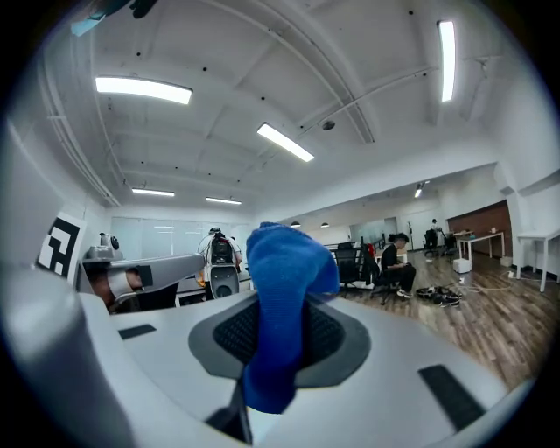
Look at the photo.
The 3D distance between the point at x=269, y=199 and the point at x=190, y=144 comes to 3.3 meters.
In camera coordinates, the point at x=190, y=144 has a depth of 2.6 meters.
Relative to the camera, the point at x=269, y=199 sits at a depth of 5.2 meters.
The point at x=194, y=117 appears at a camera distance of 1.9 meters.
The point at x=175, y=157 is at a depth of 2.8 meters.
The Euclidean distance from the point at x=194, y=117 to the point at x=171, y=220 measures 3.5 meters.
The distance from the camera to the point at x=171, y=220 comes out to 3.8 meters.
